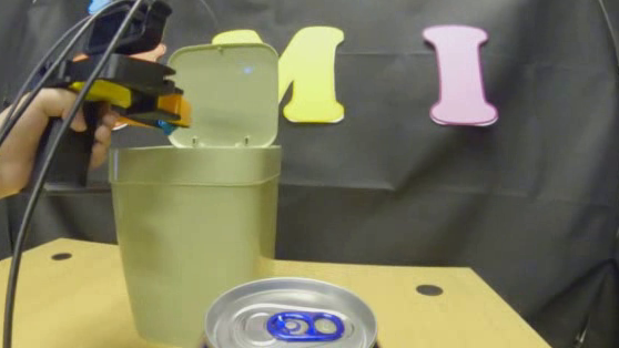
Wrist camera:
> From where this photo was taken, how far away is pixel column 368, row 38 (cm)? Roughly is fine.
Roughly 85 centimeters
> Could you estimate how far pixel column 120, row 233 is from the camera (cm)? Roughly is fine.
Roughly 41 centimeters
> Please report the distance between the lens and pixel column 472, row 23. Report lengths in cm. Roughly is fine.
Roughly 76 centimeters
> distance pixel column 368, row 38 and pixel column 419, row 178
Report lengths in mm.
Roughly 429 millimeters
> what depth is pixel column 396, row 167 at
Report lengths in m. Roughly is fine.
Roughly 0.83 meters
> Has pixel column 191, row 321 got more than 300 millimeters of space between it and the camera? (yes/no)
Yes
